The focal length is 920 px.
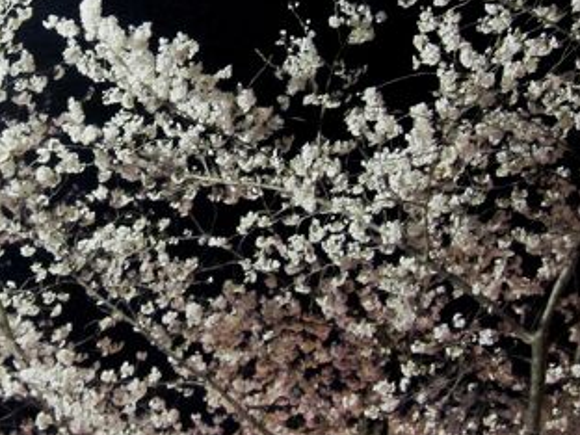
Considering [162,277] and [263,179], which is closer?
[263,179]

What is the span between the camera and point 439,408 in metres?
12.2

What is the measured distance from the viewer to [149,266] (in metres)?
11.3

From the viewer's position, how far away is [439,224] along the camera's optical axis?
32.4ft

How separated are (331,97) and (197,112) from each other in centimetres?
136

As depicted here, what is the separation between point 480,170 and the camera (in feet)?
27.9

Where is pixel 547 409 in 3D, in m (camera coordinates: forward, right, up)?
(11.86, 3.19, -2.41)

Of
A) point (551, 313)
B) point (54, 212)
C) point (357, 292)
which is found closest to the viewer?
point (551, 313)

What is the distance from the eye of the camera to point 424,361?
36.3 ft

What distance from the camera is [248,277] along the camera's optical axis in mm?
11227

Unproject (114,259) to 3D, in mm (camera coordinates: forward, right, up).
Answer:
(9837, -1908, -454)

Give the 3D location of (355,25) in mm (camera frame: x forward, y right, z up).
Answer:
(8095, 558, 1660)

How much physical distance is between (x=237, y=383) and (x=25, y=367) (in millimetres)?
6243

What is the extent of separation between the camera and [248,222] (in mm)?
9539

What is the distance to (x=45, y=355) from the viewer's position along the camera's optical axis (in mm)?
12207

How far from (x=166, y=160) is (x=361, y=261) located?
318cm

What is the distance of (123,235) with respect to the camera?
9748mm

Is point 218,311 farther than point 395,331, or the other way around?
point 218,311

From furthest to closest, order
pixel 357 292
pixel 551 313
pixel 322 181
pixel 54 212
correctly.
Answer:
1. pixel 357 292
2. pixel 54 212
3. pixel 322 181
4. pixel 551 313

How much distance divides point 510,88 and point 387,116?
1.04 m

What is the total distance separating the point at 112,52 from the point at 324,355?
6.75m

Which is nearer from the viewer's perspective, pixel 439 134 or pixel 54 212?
pixel 439 134

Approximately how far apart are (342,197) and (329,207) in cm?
60
